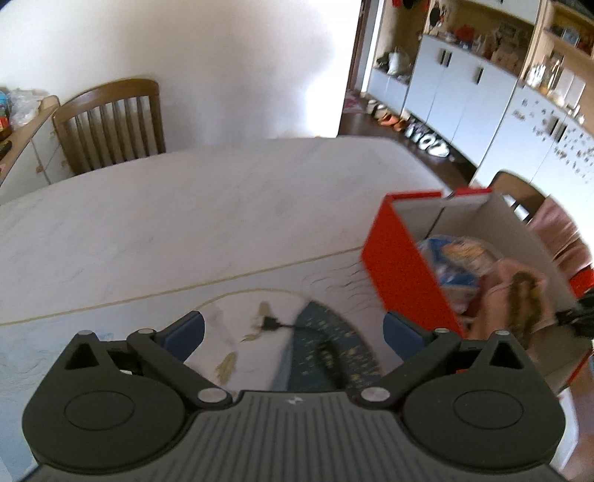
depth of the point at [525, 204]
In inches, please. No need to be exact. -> about 21 in
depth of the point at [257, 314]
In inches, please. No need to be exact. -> about 11 in
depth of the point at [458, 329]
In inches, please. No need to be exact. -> about 7 in
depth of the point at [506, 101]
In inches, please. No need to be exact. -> about 49 in
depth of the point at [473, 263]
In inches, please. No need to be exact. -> about 9 in
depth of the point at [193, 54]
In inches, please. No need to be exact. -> about 31 in
